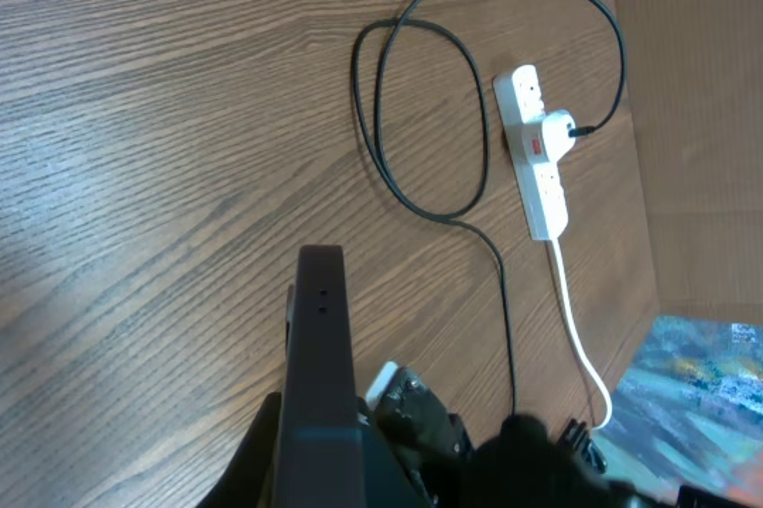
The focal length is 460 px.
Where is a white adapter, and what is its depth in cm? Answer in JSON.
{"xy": [539, 138], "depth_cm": 49.6}
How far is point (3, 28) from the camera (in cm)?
23.6
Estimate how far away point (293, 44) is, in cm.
34.9
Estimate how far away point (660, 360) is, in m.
0.98
